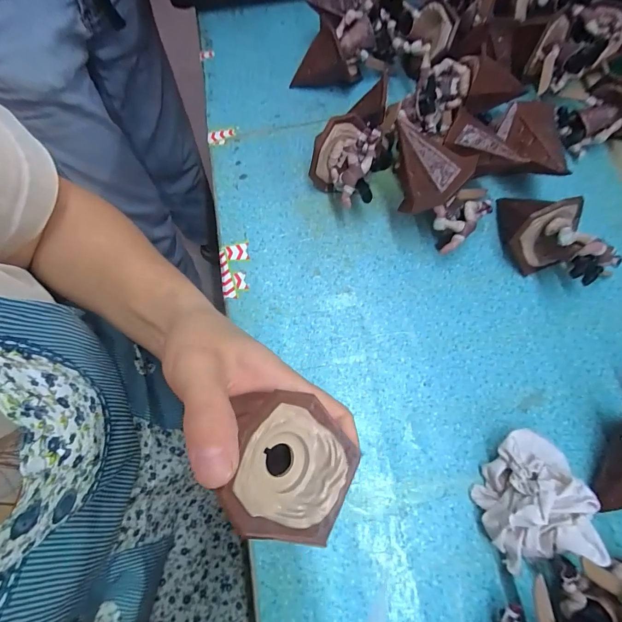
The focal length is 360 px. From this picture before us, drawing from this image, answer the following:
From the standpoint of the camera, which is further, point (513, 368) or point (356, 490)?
point (513, 368)

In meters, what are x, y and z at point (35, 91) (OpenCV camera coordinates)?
(-0.320, -0.254, 0.413)

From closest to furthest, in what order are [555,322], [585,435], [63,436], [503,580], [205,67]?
[63,436], [503,580], [585,435], [555,322], [205,67]

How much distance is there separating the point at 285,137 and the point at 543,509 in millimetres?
372

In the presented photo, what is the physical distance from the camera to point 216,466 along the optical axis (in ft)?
0.468

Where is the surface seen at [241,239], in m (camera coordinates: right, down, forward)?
(-0.064, -0.065, 0.324)

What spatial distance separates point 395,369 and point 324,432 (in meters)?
0.119

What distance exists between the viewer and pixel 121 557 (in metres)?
0.308

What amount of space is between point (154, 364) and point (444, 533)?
337mm

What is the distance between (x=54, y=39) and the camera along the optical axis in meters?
0.409

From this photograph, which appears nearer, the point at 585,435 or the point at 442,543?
the point at 442,543

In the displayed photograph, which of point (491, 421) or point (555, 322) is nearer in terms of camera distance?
point (491, 421)

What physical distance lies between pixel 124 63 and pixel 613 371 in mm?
716

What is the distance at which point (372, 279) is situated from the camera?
0.309m

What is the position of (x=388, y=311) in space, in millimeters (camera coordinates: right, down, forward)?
(65, 1, 299)

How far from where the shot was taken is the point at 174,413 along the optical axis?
1.297 ft

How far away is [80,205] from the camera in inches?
11.32

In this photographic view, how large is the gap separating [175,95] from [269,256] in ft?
1.715

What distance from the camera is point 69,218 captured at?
0.277 metres

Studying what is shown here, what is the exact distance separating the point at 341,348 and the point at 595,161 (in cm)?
32.7

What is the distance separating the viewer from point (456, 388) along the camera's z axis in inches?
10.83

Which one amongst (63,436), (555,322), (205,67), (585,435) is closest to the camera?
(63,436)

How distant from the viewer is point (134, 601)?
32.2cm
